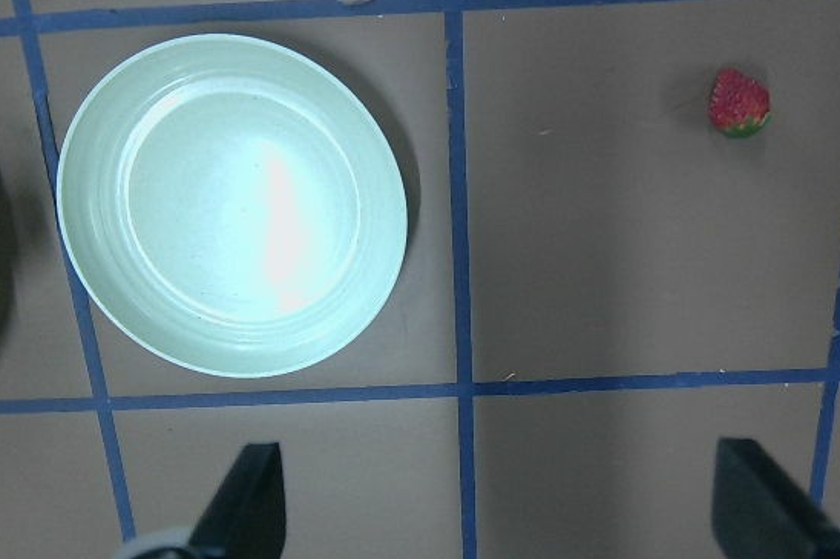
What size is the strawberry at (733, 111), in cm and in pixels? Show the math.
Actual size: about 3.2 cm
Opposite edges: (723, 132), (752, 78)
Size in the image = sqrt((752 - 723)^2 + (132 - 78)^2) = 61 px
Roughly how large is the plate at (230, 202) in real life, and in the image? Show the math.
Actual size: about 19.8 cm
Opposite edges: (57, 205), (405, 205)
Size in the image = 405 - 57 = 348 px
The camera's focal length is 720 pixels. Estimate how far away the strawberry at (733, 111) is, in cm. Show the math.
Distance = focal length * actual size / size in the image = 720 * 3.2 / 61 = 37.8 cm
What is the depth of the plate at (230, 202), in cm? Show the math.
Distance = focal length * actual size / size in the image = 720 * 19.8 / 348 = 41.0 cm
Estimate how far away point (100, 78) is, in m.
0.407
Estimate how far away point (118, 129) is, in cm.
40.4
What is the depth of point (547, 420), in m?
0.476
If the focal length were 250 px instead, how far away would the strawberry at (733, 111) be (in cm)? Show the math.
Distance = focal length * actual size / size in the image = 250 * 3.2 / 61 = 13.1 cm
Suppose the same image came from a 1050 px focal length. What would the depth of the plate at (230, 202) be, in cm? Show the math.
Distance = focal length * actual size / size in the image = 1050 * 19.8 / 348 = 59.7 cm
